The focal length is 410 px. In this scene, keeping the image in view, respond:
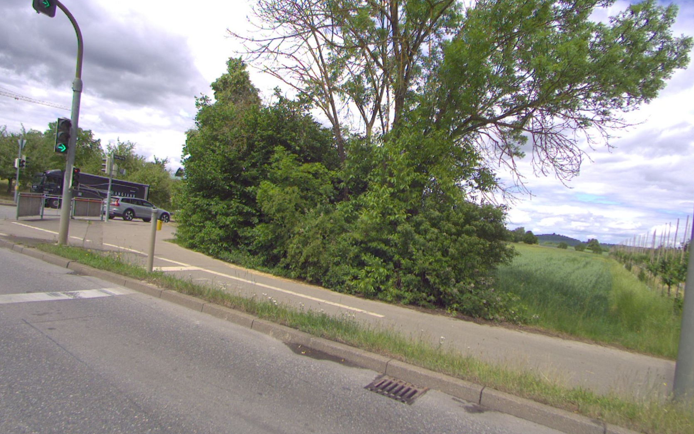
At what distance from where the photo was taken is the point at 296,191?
1146cm

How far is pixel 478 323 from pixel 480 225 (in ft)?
8.04

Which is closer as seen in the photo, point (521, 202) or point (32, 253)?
point (32, 253)

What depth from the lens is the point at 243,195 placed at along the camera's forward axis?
49.1 feet

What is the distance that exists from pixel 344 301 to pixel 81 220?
1677 centimetres

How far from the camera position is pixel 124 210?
2549cm

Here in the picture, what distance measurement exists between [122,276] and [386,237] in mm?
6336

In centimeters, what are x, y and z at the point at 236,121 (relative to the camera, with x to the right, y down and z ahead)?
(-398, -331, 1487)

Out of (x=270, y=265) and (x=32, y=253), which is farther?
(x=270, y=265)

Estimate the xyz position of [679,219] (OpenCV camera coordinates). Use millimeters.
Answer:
(12597, 104, 15771)

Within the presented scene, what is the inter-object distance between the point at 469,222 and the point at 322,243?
159 inches

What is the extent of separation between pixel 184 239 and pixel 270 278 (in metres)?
6.04

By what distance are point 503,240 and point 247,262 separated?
7.68 meters

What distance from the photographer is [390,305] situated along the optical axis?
1019 cm

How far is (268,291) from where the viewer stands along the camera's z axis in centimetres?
933

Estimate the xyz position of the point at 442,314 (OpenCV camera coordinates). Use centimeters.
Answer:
(233, 229, 999)

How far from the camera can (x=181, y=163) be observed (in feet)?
51.4

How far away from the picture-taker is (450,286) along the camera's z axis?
1071 cm

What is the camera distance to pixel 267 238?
40.2ft

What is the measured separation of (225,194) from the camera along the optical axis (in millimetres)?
15576

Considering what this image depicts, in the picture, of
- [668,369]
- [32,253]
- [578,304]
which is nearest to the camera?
[668,369]

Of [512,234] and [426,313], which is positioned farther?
[512,234]

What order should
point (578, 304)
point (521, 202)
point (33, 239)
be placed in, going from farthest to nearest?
point (521, 202) → point (578, 304) → point (33, 239)
